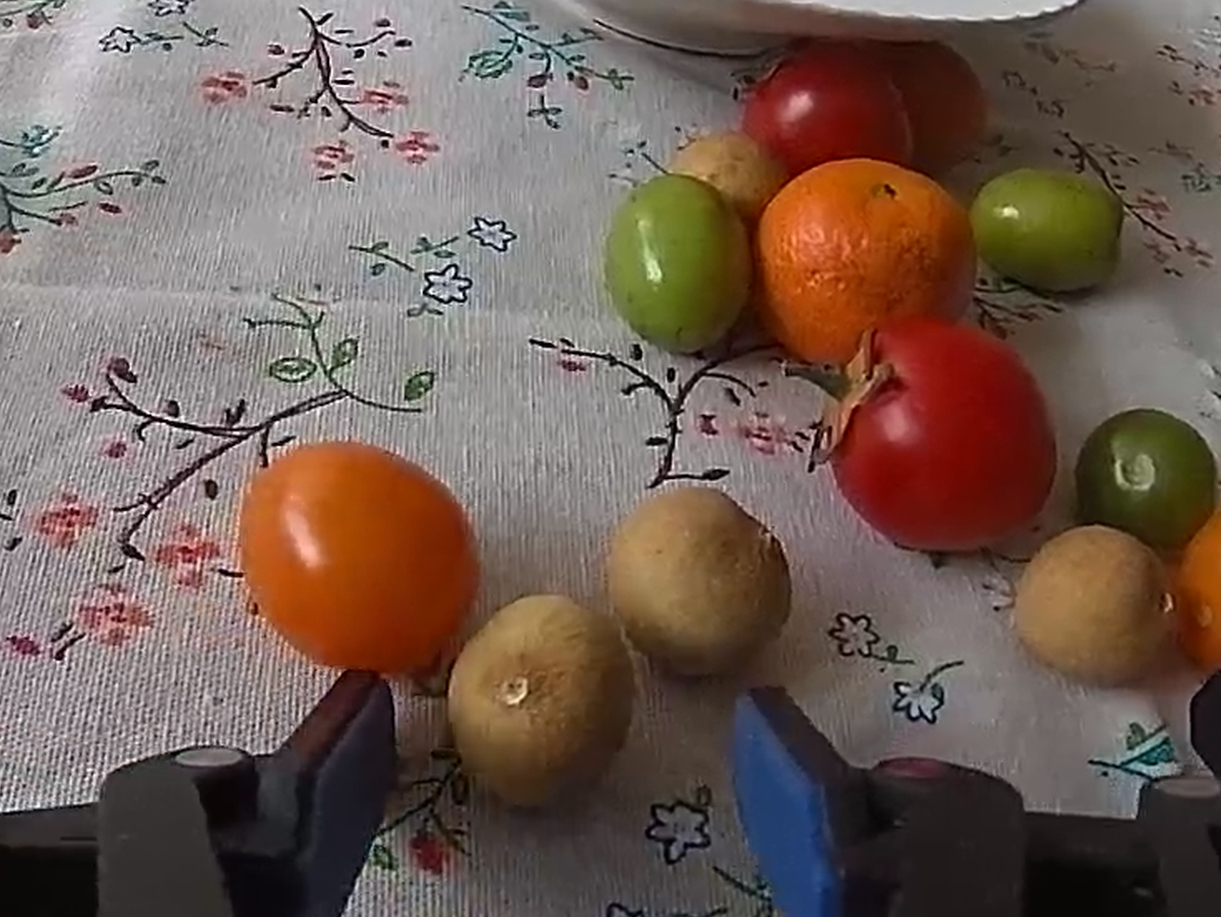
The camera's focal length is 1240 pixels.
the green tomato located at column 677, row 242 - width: 1 in.
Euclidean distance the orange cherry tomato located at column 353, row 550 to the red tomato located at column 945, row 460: 4 in.
